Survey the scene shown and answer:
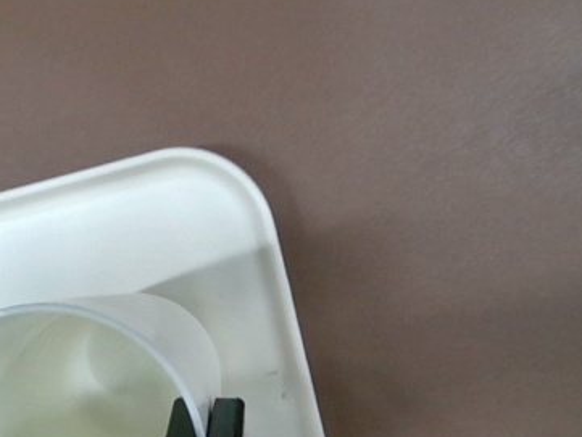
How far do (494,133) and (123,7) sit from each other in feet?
0.459

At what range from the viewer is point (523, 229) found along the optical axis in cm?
21.7

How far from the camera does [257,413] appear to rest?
22.0cm

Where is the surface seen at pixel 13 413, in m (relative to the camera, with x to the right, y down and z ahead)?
(-0.080, 0.056, 0.176)

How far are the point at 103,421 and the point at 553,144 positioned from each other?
0.180 metres

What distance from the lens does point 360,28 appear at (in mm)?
219

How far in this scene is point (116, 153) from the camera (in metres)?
0.227

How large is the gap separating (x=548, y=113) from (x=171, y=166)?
5.13 inches

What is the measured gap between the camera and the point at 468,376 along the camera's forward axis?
21.9 cm

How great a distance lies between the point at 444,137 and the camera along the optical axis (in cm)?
21.8

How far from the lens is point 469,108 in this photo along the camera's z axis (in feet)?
0.712

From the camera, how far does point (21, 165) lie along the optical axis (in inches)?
9.03

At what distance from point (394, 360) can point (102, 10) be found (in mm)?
165

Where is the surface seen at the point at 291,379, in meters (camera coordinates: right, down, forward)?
(0.000, 0.056, 0.219)

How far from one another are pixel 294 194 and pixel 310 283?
32 mm

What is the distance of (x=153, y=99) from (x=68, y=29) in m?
0.043

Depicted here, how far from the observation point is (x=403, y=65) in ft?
0.716

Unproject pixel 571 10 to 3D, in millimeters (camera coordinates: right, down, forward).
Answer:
(94, -70, 214)
